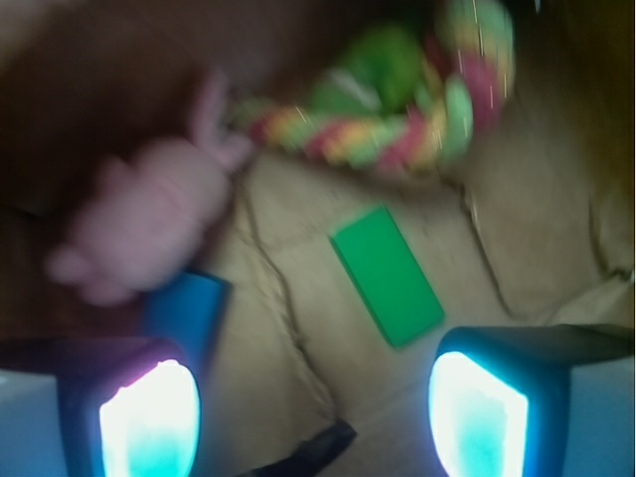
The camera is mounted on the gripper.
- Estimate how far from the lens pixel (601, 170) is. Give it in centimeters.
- Around 17.3 centimetres.
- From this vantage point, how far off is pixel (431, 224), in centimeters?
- Around 18.3 centimetres.
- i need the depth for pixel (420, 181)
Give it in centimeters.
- Around 18.6 centimetres.
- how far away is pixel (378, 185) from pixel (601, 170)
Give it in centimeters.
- Around 13.1 centimetres.
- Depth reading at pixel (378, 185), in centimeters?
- Around 18.7 centimetres.
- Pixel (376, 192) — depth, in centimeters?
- Around 18.7 centimetres.
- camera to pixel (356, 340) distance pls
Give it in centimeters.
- Around 17.7 centimetres.
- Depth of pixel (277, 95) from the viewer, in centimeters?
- Around 18.3 centimetres.
